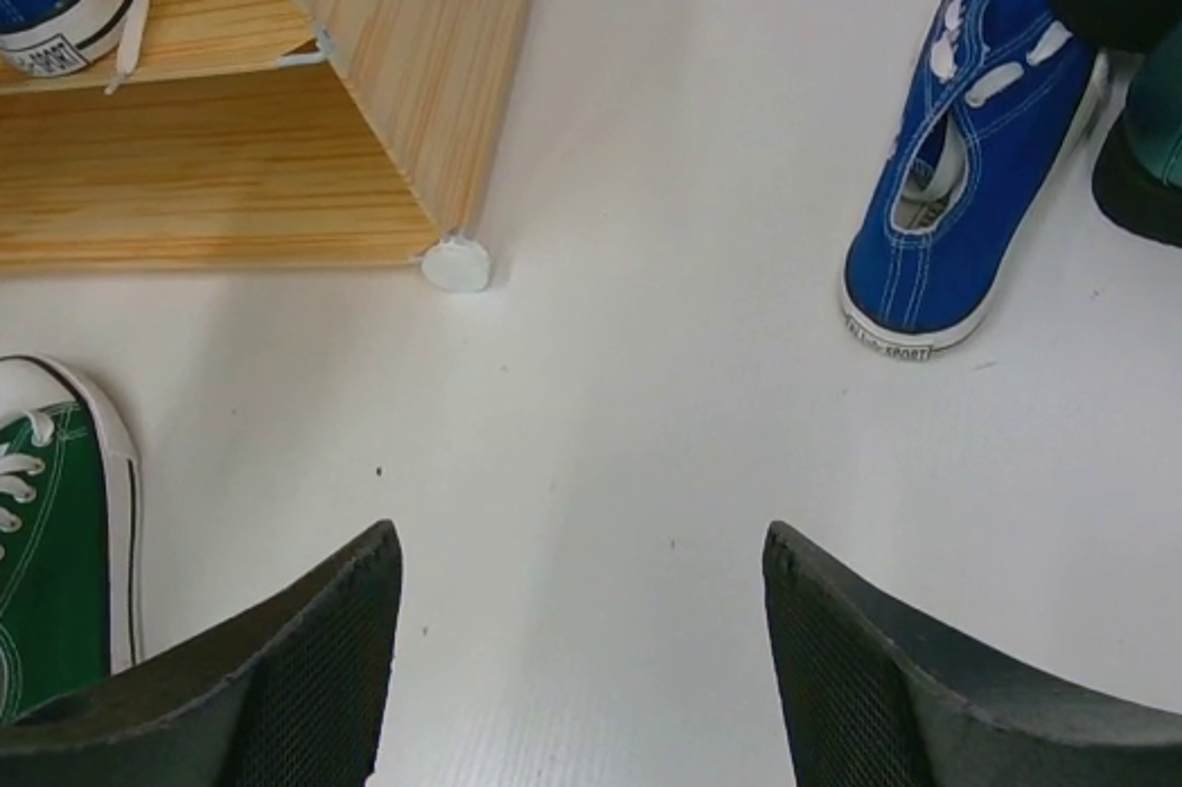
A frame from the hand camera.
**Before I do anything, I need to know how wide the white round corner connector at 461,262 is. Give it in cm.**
3.7 centimetres

